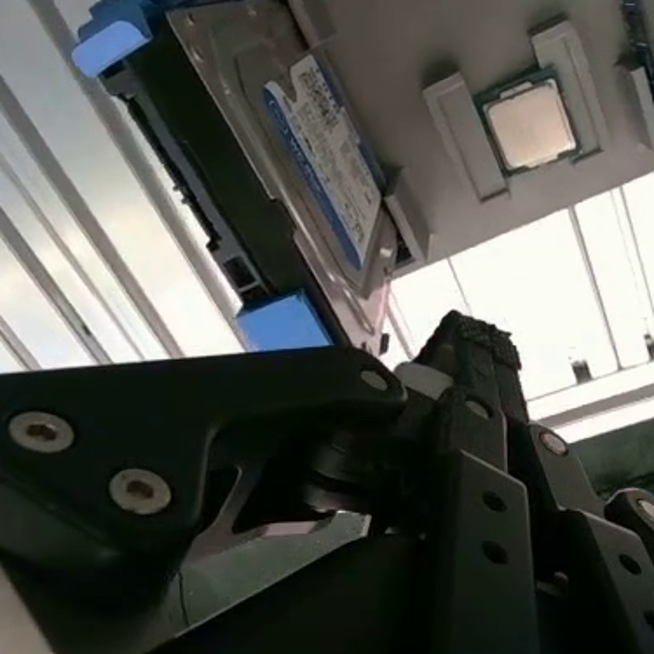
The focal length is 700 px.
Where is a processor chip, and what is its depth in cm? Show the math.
Location: (527, 121)
Edge pixels: (516, 84), (542, 162)
Size in the image = √((542 - 516)² + (162 - 84)²) = 82 px
True size ≈ 3.3 cm
Distance from the camera = focal length × true size / size in the image = 700 × 3.3 / 82 = 28.2 cm
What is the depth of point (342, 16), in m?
0.277
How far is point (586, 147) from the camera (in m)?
0.294
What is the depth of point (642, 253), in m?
0.337
